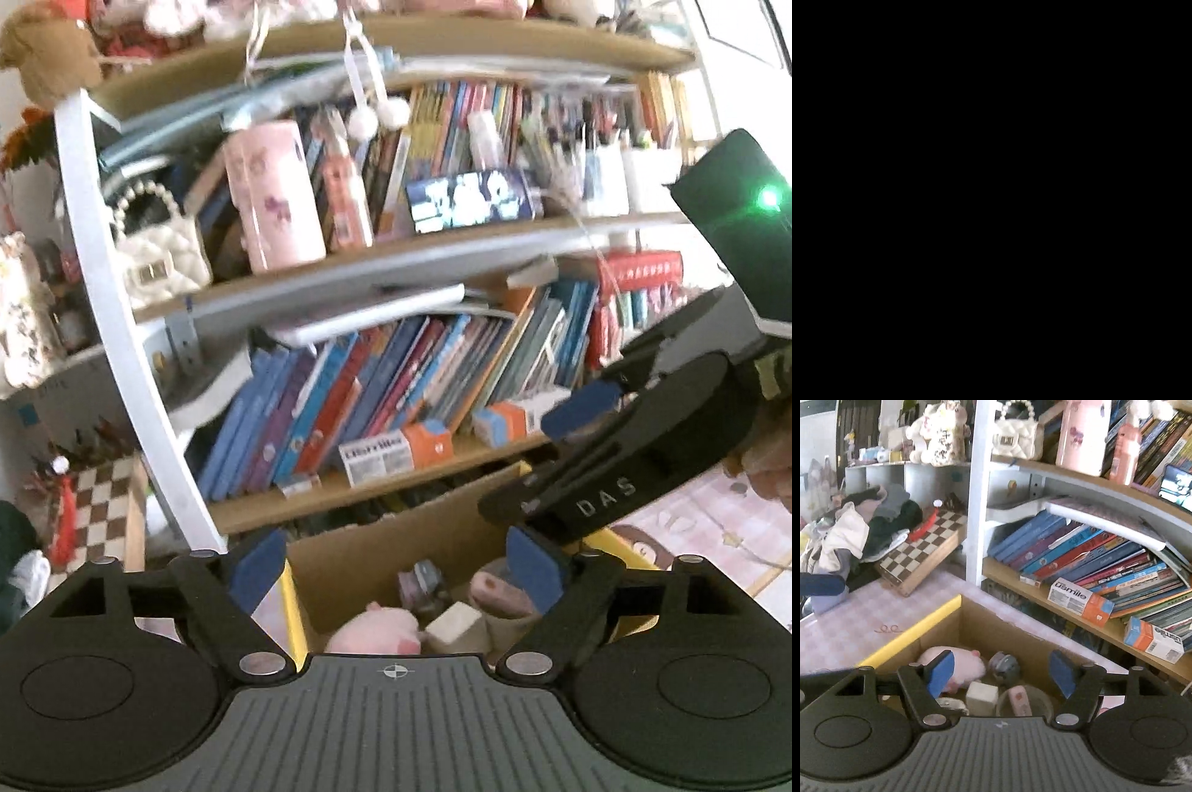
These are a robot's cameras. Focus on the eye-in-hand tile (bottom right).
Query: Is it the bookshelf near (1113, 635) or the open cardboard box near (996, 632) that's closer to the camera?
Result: The open cardboard box.
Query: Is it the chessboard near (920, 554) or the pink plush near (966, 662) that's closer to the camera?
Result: The pink plush.
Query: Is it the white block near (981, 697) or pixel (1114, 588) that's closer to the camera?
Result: The white block near (981, 697).
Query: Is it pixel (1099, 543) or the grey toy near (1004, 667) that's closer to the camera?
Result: The grey toy near (1004, 667).
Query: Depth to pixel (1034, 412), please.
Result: 34.0 cm.
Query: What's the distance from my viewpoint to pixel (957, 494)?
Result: 85.6 cm.
